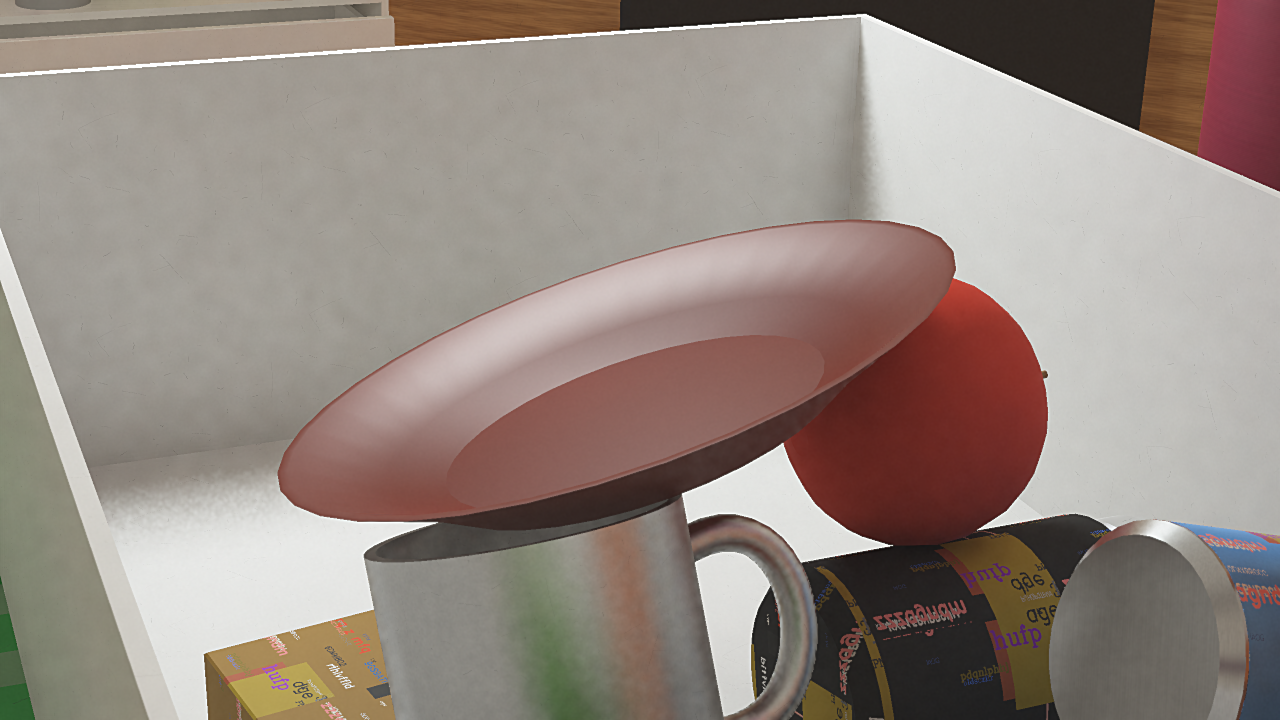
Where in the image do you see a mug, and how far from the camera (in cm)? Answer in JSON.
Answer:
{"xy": [577, 619], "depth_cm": 45.7}

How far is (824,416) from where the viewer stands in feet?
1.870

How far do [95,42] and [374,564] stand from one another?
67.01 inches

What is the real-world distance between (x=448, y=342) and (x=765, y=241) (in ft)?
0.337

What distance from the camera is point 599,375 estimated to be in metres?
0.590

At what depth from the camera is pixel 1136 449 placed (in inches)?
28.88

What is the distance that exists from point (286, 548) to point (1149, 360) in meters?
0.332

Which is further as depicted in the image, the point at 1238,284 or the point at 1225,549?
the point at 1238,284

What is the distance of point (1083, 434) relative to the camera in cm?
76.4

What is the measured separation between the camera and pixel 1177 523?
0.470 m

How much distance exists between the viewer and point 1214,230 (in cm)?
67.6

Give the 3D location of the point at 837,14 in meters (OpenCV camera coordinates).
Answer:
(0.245, -0.429, 2.449)

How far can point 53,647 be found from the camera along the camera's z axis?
0.532 metres

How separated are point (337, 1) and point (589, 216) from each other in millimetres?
1419

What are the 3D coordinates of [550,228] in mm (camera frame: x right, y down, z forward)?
(-39, -58, 863)

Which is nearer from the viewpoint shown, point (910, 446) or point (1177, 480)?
point (910, 446)

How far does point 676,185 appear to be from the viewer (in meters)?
0.880

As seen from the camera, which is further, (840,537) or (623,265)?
(840,537)
